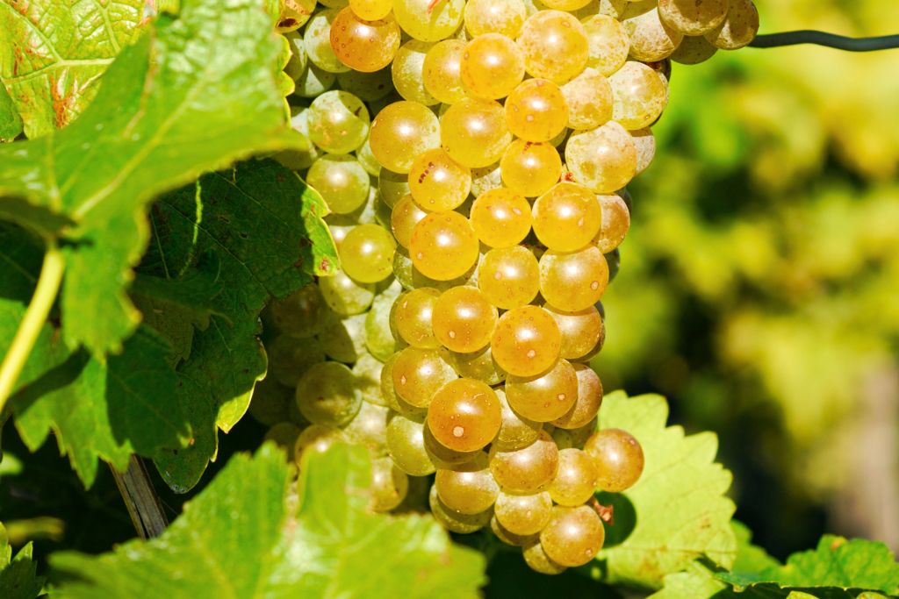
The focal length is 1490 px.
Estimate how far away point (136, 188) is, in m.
0.231
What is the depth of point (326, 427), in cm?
31.1
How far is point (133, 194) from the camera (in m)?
0.230
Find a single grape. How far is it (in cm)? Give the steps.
Location: (464, 415)
Opposite edges: (431, 431), (498, 401)
Span in the image = √((498 − 431)² + (431 − 401)²) = 73 px
Physical span ≈ 1.4 cm
Depth = focal length × physical span / span in the image = 1490 × 1.4 / 73 = 28.6 cm
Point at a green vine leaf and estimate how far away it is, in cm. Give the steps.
Location: (665, 499)
Opposite edges: (658, 397), (660, 586)
Span in the image = √((660 − 658)² + (586 − 397)²) = 189 px
Physical span ≈ 4.4 cm
Depth = focal length × physical span / span in the image = 1490 × 4.4 / 189 = 34.7 cm
